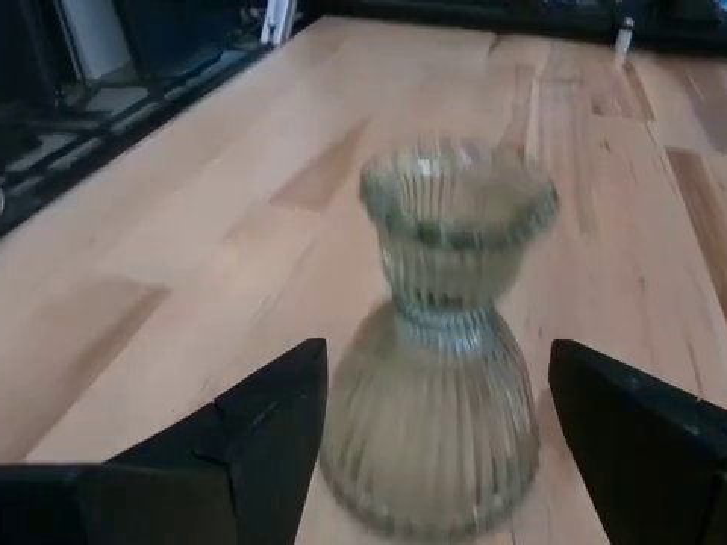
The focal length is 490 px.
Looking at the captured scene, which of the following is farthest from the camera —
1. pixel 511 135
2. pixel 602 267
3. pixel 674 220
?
pixel 511 135

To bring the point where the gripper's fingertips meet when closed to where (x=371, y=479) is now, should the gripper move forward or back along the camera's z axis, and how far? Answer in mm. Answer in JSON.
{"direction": "forward", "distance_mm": 24}

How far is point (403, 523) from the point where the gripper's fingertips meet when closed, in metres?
0.055

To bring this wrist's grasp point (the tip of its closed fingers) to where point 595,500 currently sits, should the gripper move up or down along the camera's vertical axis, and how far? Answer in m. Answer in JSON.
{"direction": "down", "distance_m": 0.022}

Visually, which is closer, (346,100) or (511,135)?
(511,135)

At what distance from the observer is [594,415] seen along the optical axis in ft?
0.271

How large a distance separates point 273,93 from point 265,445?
0.348 meters

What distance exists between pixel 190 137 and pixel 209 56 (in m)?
0.150

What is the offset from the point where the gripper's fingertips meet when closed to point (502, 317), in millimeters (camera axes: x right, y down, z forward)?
(37, -1, 85)

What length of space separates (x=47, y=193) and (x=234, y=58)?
0.226m

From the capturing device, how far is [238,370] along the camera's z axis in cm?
17.6

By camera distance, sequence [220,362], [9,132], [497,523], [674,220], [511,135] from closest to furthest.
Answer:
[497,523] → [220,362] → [674,220] → [9,132] → [511,135]

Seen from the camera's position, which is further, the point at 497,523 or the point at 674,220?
the point at 674,220

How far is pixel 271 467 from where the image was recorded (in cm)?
7.1

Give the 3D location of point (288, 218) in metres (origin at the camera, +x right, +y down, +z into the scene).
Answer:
(-0.037, -0.027, 0.247)

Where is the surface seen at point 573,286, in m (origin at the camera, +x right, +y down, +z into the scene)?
(0.091, 0.006, 0.205)

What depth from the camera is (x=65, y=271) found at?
8.60 inches

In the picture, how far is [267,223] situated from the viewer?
9.61 inches

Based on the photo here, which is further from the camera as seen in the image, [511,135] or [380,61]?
[380,61]

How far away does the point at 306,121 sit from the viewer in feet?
1.094

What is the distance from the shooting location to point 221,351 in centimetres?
18.3

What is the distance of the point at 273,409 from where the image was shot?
7.1 cm

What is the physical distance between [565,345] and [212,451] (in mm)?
70

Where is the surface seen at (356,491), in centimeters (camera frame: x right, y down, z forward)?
(-0.2, 6.1, 13.6)

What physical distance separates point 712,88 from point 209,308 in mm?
431

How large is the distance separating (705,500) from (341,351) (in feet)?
0.440

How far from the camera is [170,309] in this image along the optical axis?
0.656 feet
